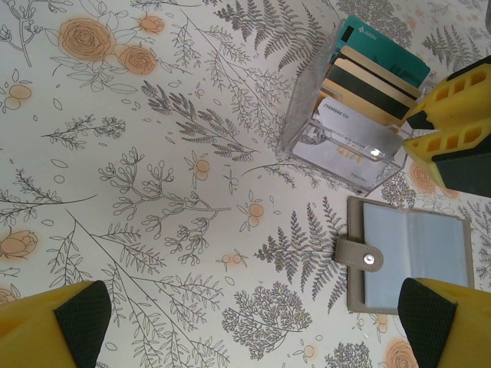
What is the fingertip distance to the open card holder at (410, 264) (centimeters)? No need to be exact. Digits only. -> 25
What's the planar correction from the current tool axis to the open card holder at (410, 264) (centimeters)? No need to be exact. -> 15 right, 12 down
